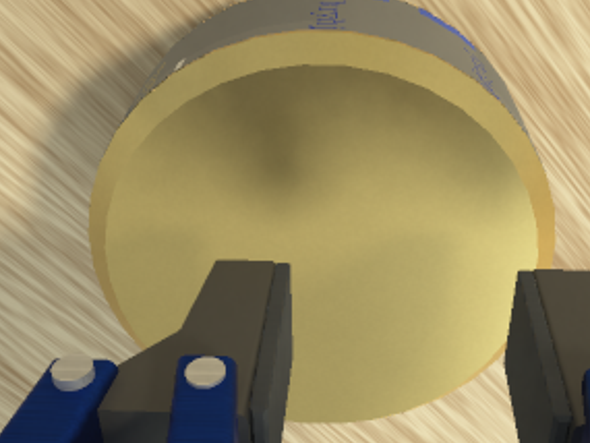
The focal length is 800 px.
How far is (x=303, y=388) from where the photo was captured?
0.525 feet

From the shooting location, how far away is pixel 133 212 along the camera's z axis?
0.462ft

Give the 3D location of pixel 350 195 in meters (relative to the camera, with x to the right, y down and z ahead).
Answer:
(0.010, -0.004, 0.136)

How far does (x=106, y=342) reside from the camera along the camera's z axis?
203 mm

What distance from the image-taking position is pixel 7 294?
197 mm

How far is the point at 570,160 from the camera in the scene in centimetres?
16.9

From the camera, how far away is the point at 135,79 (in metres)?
0.17

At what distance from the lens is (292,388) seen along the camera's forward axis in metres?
0.16

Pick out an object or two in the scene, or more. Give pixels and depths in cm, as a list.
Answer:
- can (332,189): 13.6 cm

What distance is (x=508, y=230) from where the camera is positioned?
138 millimetres
